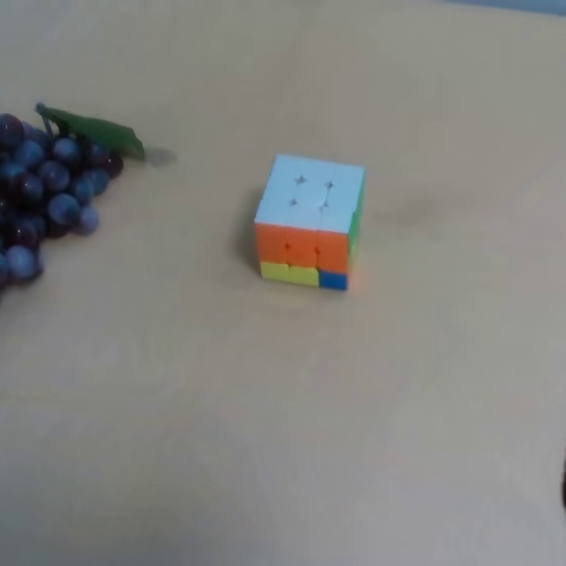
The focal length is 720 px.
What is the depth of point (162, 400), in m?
0.394
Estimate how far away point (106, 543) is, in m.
0.352
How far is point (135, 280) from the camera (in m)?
0.440
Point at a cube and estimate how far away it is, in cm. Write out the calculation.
Location: (309, 223)
Edges: (297, 283), (317, 159)
Size in the image = √((317 - 297)² + (283 - 159)²) = 126 px
True size ≈ 7.3 cm
Distance = focal length · true size / size in the image = 720 · 7.3 / 126 = 41.7 cm
